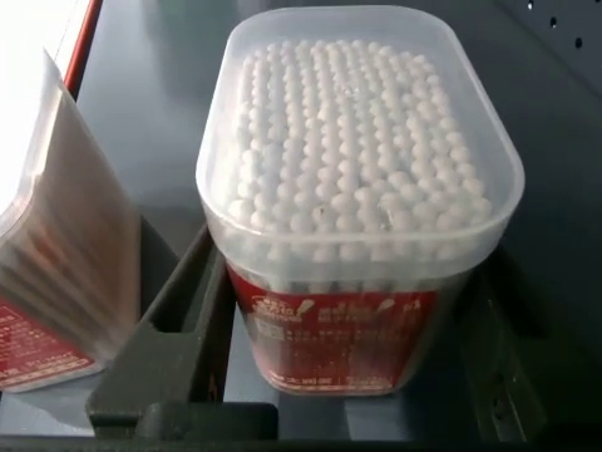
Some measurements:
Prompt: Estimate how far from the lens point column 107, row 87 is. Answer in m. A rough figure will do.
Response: 0.27 metres

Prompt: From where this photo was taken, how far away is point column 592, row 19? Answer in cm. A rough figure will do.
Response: 22 centimetres

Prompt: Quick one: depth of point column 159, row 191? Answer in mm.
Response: 206 millimetres

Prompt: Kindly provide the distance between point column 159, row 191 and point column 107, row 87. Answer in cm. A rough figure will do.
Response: 11 centimetres

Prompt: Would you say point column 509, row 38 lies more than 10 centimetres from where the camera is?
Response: Yes

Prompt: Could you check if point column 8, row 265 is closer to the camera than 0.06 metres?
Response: No

